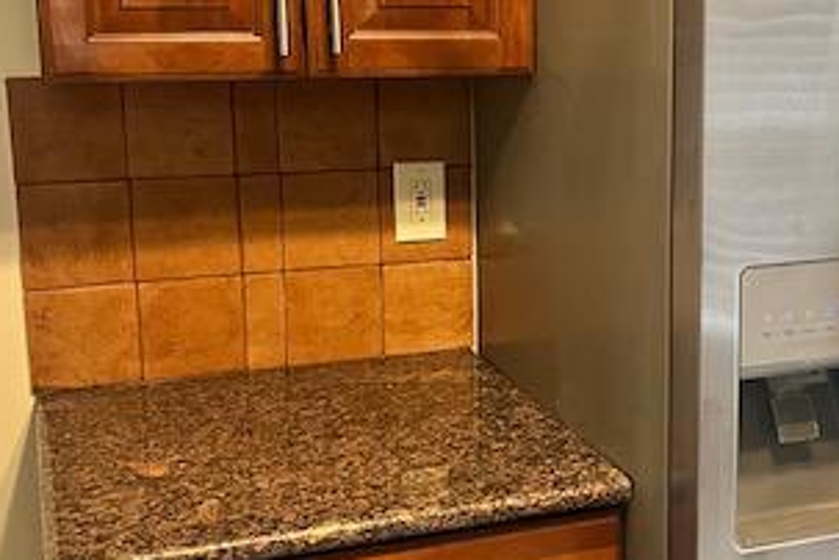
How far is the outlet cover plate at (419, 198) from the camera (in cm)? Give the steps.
Opposite edges: (418, 161), (420, 243)
True size ≈ 13.3 cm
Size in pixels = √((420 - 418)² + (243 - 161)²) = 82 px
Focal length ≈ 1290 px
Distance from the camera = focal length × true size / size in pixels = 1290 × 13.3 / 82 = 209.2 cm
